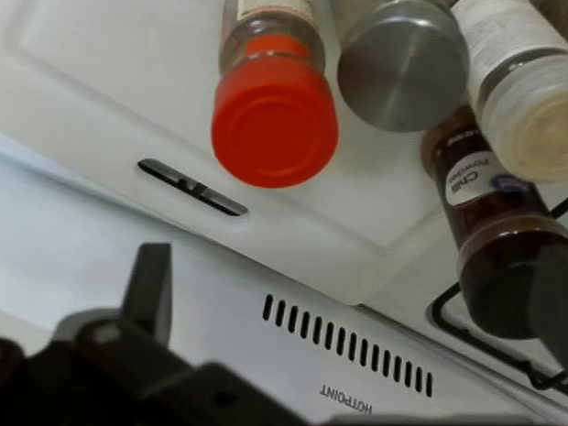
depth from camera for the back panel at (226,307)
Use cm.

Approximately 44.0 centimetres.

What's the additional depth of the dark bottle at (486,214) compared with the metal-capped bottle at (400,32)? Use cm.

Approximately 7.4 centimetres.

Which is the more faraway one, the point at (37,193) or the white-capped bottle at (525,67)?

The point at (37,193).

